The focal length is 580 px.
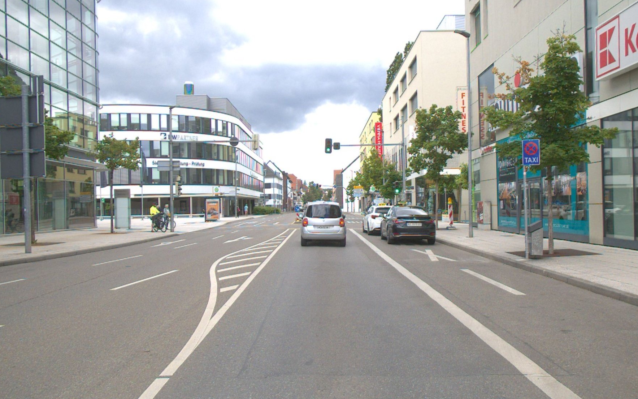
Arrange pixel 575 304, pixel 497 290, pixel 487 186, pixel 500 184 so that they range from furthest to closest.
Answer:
pixel 487 186 > pixel 500 184 > pixel 497 290 > pixel 575 304

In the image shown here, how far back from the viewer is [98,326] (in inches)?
286

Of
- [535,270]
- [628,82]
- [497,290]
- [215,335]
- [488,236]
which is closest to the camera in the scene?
[215,335]

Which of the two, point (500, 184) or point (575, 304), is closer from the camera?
point (575, 304)

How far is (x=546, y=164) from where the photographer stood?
15342 mm

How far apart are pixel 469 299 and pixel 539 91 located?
26.1ft

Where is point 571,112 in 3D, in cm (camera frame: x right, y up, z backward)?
(700, 229, -1601)

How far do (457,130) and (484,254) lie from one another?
45.6ft

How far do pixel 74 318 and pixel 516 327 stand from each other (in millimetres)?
5737

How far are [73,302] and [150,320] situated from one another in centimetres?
248

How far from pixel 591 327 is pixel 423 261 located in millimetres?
8621

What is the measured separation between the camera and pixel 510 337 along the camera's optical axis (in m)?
6.50

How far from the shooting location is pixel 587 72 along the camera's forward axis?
1847 centimetres

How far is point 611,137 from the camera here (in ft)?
50.8

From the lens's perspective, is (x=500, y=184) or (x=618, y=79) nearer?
(x=618, y=79)

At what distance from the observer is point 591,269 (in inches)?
481

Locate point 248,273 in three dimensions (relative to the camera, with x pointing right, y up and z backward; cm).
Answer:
(-147, -149, -1230)

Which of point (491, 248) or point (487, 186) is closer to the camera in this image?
point (491, 248)

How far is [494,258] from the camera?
1618 cm

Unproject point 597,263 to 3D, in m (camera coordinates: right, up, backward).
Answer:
(6.33, -1.38, -13.10)

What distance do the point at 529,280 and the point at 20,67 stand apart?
29.3 metres

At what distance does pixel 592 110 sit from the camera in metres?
18.1

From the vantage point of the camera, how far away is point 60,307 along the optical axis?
893cm
